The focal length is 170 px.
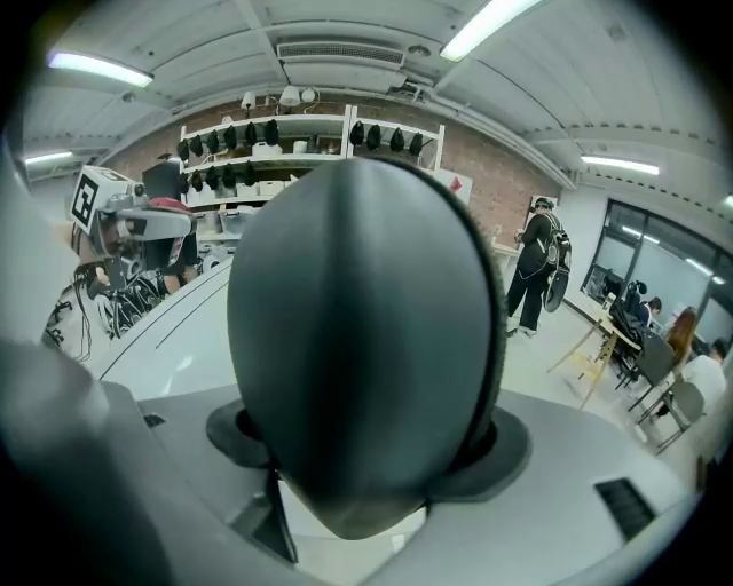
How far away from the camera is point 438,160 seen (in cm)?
155.1

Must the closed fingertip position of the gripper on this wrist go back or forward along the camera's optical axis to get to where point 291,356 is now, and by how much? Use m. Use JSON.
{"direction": "back", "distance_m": 0.035}

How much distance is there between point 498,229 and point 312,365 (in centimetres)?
323.3

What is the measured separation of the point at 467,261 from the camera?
71mm

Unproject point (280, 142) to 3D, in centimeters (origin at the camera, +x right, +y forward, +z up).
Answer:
(-111.6, 168.4, 192.0)

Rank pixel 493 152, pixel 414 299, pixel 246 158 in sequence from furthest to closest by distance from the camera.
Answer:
pixel 493 152, pixel 246 158, pixel 414 299

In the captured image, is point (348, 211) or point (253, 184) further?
point (253, 184)

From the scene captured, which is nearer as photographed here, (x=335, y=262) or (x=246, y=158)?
(x=335, y=262)

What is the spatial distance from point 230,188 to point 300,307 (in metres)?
2.295

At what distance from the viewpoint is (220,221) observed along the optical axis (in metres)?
1.631

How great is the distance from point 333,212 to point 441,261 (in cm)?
5.4

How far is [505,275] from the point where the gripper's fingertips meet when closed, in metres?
3.467

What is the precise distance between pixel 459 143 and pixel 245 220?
125.35 inches

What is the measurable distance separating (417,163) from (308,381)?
2.808 metres

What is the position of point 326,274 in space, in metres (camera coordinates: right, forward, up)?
(-0.017, 0.074, 0.007)

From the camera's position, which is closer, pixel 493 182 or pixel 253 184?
pixel 253 184

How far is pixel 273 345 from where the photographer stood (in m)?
0.074

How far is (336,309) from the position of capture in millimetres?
72

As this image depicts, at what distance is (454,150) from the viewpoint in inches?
80.37

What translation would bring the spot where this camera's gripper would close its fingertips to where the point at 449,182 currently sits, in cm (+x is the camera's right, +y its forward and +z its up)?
(98.3, 161.5, 132.6)

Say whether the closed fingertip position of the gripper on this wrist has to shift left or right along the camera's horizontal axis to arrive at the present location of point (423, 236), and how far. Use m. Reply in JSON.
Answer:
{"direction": "right", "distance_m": 0.032}

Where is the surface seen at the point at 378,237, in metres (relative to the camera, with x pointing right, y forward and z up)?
(0.005, 0.074, 0.023)

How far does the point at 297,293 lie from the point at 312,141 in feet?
6.744

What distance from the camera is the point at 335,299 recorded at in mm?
72

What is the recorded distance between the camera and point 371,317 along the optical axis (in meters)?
0.070

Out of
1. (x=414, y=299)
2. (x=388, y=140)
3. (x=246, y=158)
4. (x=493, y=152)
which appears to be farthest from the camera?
(x=493, y=152)

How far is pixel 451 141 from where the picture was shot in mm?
1974
